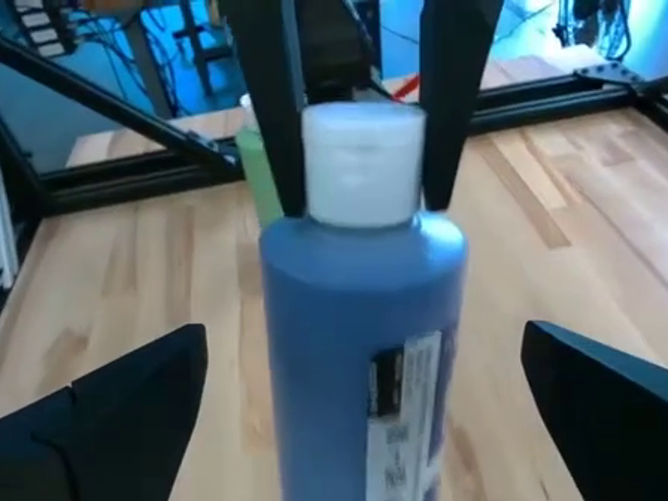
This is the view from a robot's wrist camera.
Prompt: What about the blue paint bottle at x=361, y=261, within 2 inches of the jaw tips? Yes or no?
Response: yes

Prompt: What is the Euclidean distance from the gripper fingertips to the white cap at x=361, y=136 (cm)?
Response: 5

